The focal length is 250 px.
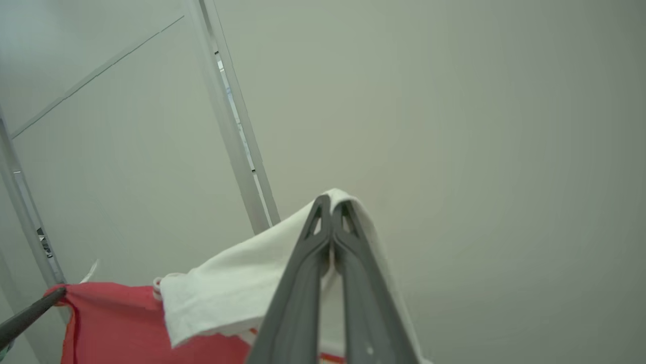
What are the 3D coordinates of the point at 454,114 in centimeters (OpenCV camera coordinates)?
(22.5, -11.4, 42.0)

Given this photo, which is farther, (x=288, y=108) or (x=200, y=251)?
(x=200, y=251)

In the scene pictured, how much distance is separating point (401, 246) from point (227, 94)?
0.503 metres

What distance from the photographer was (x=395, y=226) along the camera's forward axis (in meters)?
0.488

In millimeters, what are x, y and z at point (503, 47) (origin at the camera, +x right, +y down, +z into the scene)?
(284, -210, 379)

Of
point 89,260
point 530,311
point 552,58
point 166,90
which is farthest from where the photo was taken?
point 89,260

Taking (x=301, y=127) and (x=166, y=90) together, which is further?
(x=166, y=90)

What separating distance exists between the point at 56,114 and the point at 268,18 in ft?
2.722

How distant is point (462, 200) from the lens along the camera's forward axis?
439 millimetres

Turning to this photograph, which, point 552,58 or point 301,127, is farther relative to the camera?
point 301,127

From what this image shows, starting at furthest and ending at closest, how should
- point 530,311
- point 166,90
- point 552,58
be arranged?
point 166,90
point 530,311
point 552,58

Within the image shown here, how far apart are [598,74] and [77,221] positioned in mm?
1375

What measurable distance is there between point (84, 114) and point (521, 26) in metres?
1.101

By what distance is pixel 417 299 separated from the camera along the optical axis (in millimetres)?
498

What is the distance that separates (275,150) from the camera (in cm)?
55.0

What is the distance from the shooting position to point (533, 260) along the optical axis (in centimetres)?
41.5

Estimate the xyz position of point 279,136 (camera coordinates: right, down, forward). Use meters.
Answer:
(-0.093, -0.098, 0.541)

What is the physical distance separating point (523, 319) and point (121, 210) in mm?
1042

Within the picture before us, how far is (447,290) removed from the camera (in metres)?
0.475

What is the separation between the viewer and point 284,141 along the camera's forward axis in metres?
0.539

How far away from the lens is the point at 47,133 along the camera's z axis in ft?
2.677

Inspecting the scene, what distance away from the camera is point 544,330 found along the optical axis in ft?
1.400

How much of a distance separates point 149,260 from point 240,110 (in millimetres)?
554
